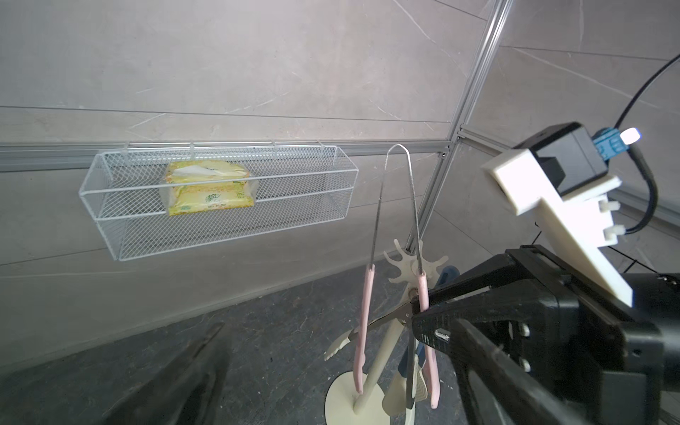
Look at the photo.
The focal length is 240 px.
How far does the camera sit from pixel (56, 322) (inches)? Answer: 19.7
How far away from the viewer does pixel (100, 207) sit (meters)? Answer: 0.341
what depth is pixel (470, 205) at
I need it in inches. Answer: 30.1
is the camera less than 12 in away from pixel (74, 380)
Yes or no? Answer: no
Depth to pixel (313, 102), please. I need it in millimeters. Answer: 526
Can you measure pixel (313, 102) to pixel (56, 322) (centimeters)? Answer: 70.0
